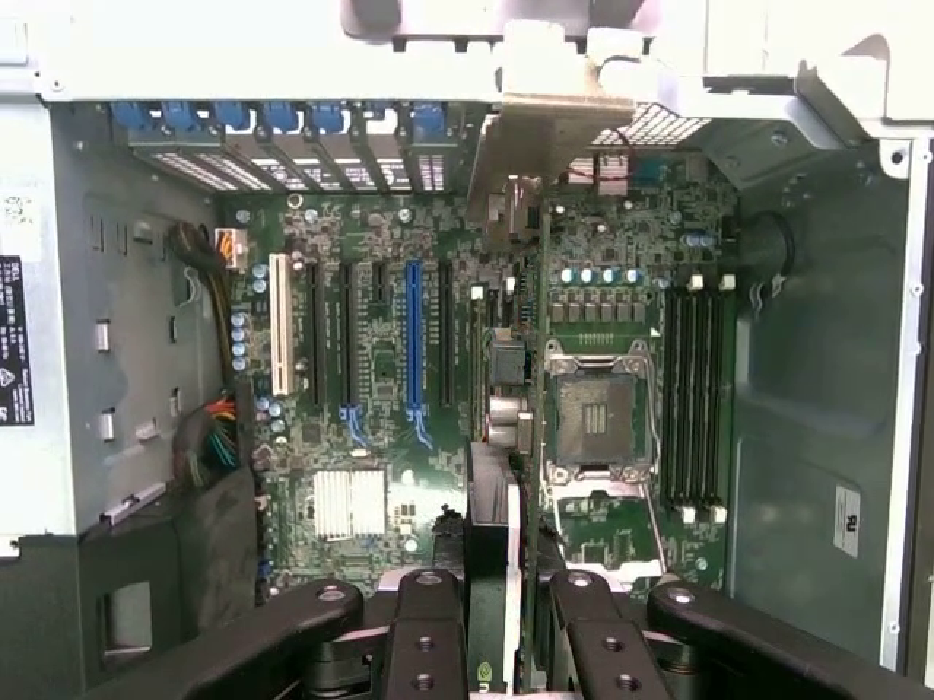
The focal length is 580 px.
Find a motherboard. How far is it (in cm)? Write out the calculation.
Location: (397, 343)
Edge pixels: (255, 407), (730, 367)
Apparent size = sqrt((730 - 255)^2 + (407 - 367)^2) = 477 px
Real size ≈ 30.4 cm
Depth = focal length * real size / apparent size = 580 * 30.4 / 477 = 37.0 cm
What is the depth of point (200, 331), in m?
0.334
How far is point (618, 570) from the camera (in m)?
0.331
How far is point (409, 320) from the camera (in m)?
0.354
